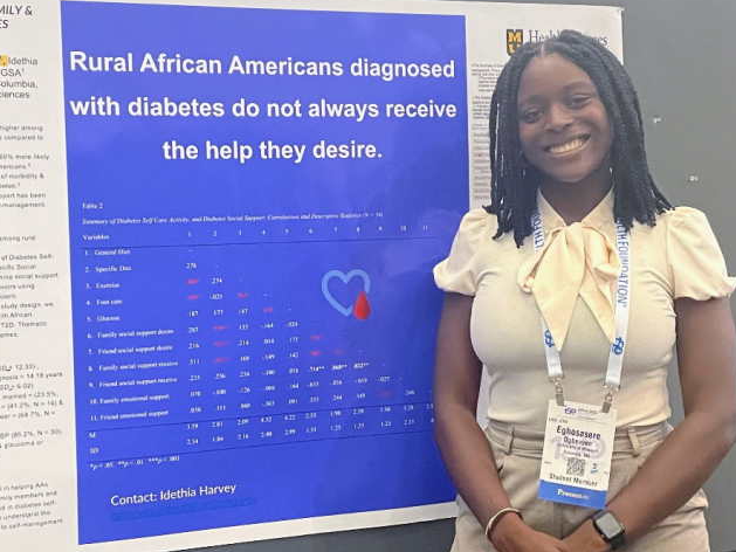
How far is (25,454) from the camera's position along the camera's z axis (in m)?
1.50

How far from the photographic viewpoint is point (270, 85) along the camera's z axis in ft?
5.26

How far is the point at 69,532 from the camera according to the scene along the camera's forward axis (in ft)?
5.02

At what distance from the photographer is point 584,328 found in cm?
134

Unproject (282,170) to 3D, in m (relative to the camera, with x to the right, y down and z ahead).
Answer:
(-0.15, -0.19, 1.61)

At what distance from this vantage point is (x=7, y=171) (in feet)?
4.88

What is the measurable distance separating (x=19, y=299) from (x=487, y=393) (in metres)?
0.83

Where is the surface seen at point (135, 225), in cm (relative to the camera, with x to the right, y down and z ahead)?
(-40, -9, 154)

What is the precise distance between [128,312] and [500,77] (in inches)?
29.3

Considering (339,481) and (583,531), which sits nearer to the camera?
(583,531)

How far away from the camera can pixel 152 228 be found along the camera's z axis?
1.55m

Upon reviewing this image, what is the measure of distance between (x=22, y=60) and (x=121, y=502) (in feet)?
2.50

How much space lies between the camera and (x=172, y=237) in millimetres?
1561

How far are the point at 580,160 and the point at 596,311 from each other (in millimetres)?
245

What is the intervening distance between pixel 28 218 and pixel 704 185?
4.17 feet

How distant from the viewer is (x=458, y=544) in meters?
1.47

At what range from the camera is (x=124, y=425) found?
1.54m

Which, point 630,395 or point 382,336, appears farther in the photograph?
point 382,336

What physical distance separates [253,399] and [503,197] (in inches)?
22.4

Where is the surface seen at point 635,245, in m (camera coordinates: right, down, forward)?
(0.42, -0.05, 1.40)

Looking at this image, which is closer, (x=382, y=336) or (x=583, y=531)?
(x=583, y=531)
